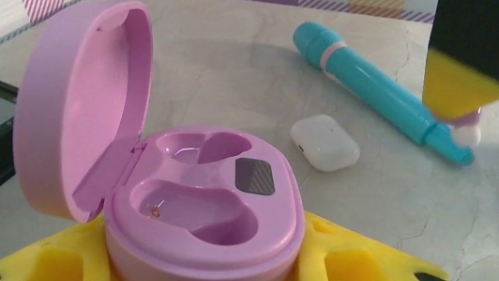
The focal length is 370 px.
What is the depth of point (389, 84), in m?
0.360
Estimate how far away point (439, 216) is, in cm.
27.2
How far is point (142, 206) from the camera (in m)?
0.071
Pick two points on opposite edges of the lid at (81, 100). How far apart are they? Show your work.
Physical size ≈ 4.0 cm
Opposite edges: (64, 217), (97, 1)
Size in the image = √((97 - 64)² + (217 - 1)²) = 219 px
